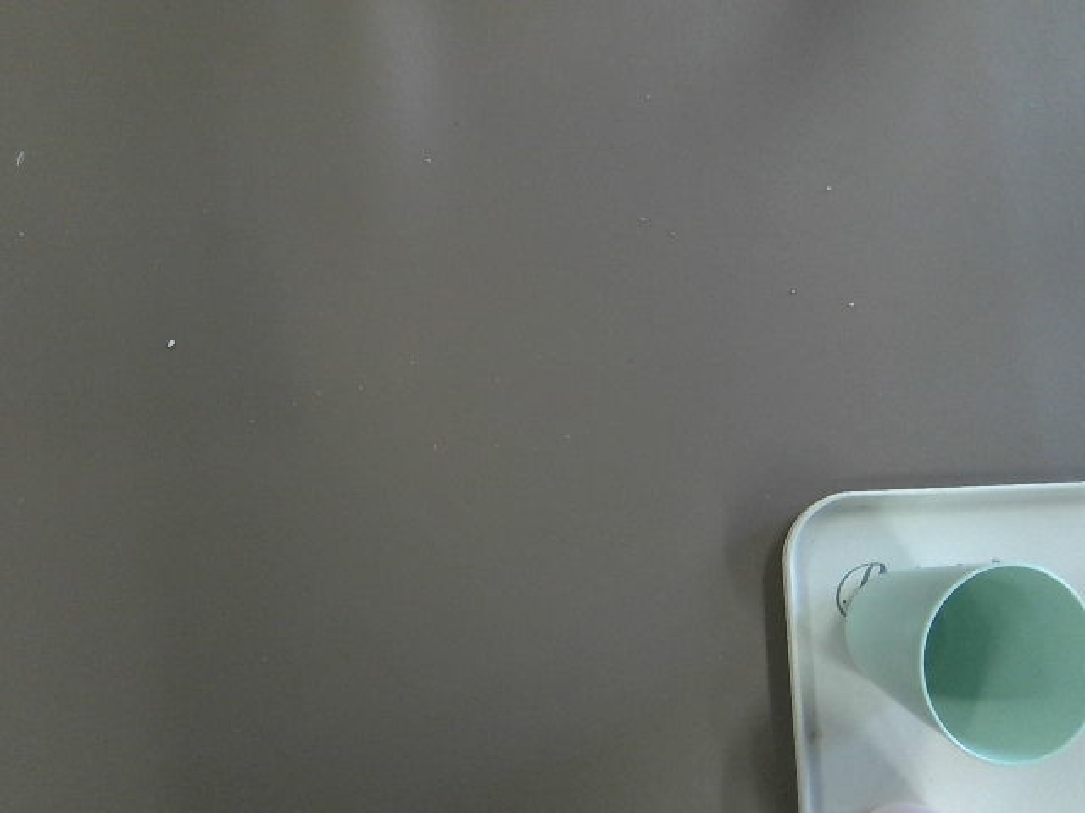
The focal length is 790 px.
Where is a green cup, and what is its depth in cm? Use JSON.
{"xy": [973, 644], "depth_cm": 36.7}
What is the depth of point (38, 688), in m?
0.34
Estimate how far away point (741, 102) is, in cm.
40.7
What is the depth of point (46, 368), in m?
0.36
